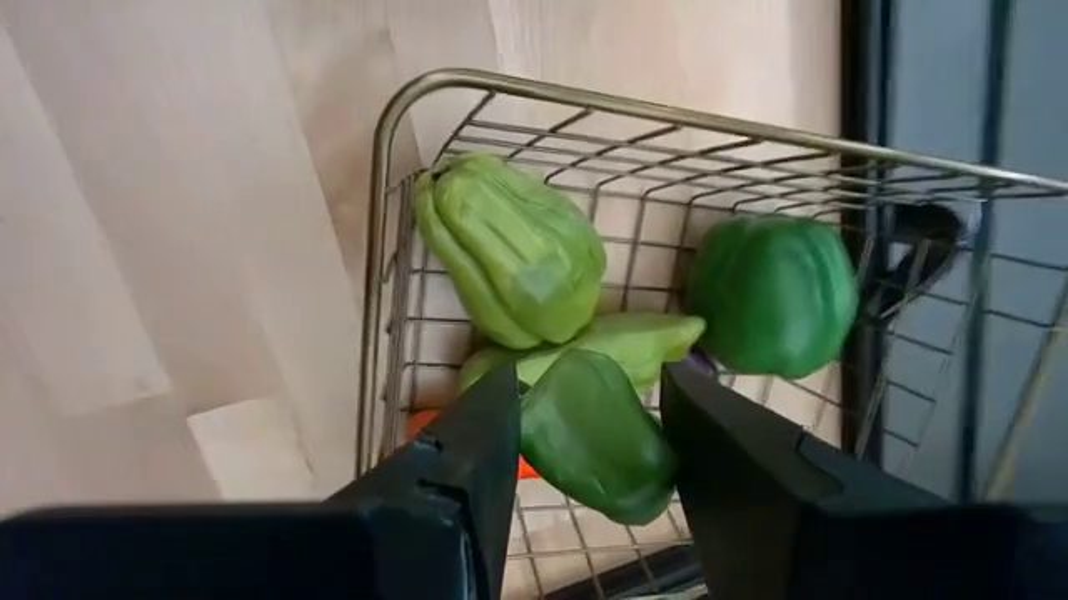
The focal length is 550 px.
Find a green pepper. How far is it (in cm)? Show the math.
Pixel: (773, 277)
Opposite edges: (688, 286), (856, 304)
Apparent size = √((856 − 688)² + (304 − 286)²) = 169 px
Real size ≈ 8.1 cm
Distance = focal length × real size / apparent size = 550 × 8.1 / 169 = 26.4 cm
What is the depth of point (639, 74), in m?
0.278
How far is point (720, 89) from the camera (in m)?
0.291
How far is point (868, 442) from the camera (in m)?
0.372
